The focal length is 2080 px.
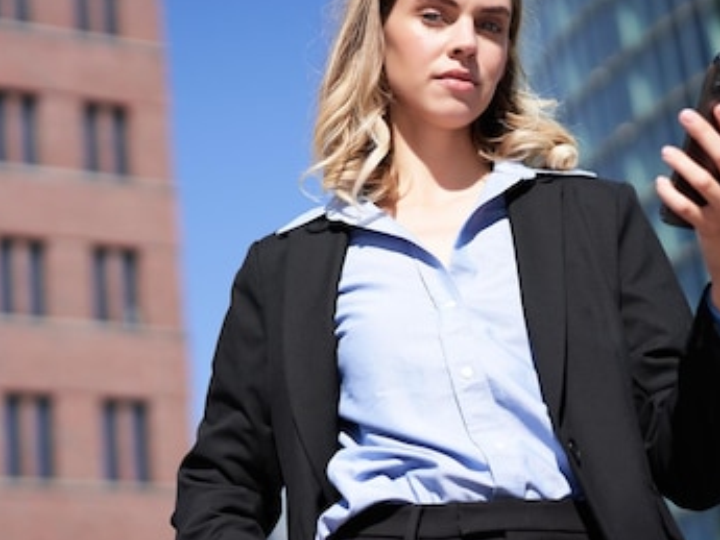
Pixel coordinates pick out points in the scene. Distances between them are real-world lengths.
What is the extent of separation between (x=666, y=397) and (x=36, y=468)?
1809 inches

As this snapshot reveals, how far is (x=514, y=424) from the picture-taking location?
10.6 ft

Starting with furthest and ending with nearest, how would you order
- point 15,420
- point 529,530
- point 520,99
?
point 15,420 > point 520,99 > point 529,530

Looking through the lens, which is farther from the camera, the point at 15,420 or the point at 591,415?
the point at 15,420

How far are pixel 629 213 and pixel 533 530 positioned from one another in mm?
669

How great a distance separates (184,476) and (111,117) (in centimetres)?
4997

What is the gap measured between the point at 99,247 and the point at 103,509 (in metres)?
6.79

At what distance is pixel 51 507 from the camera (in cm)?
4795

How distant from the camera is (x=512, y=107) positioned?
3871mm

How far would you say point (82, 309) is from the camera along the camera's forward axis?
165 ft

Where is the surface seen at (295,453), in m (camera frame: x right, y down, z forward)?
(-0.10, 0.30, 3.36)

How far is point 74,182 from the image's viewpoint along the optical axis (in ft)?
169

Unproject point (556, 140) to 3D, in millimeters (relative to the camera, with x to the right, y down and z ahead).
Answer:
(354, -234, 3763)

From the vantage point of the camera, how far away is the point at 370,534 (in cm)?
317

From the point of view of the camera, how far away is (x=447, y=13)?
370cm

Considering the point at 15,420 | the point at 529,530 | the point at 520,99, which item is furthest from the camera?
the point at 15,420

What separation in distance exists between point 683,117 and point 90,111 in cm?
5051

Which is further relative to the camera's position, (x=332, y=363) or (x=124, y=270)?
(x=124, y=270)

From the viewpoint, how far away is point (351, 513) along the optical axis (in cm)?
320

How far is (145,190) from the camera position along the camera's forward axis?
5227 cm

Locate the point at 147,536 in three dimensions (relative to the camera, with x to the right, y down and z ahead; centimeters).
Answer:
(-501, 628, 4889)

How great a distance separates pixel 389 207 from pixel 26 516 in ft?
148

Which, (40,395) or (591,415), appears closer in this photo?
(591,415)
